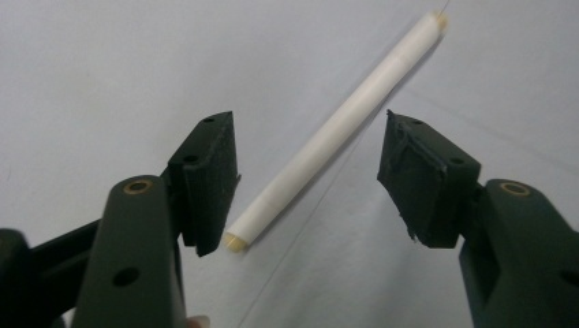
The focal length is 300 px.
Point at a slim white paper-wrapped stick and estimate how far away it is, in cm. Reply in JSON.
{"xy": [331, 137], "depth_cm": 13.8}
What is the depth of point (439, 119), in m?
0.138
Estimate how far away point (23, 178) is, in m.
0.181
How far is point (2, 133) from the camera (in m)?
0.192
